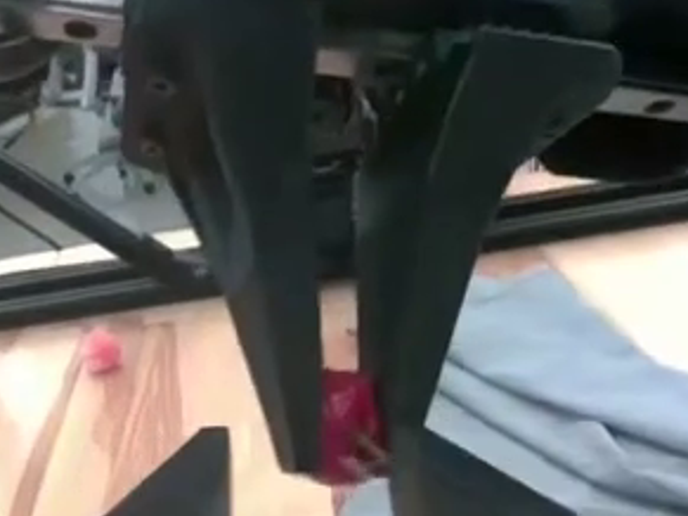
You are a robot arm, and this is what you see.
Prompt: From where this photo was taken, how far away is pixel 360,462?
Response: 0.131 meters

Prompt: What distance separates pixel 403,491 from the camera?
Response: 0.097 meters

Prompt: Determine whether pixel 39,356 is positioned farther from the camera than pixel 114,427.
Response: yes

